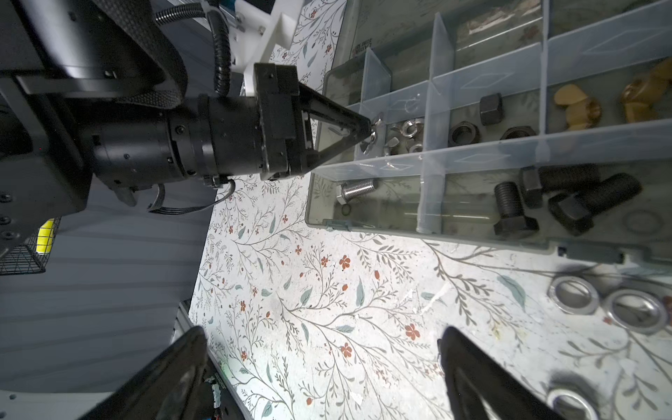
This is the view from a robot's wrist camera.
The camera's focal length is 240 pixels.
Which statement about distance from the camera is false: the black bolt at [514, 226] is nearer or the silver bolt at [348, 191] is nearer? the silver bolt is nearer
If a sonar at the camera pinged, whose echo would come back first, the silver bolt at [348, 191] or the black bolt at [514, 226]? the black bolt
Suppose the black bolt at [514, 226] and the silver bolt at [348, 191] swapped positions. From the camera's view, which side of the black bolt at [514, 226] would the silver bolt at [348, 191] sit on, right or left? right
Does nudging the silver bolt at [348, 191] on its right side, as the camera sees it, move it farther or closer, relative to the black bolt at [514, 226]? farther
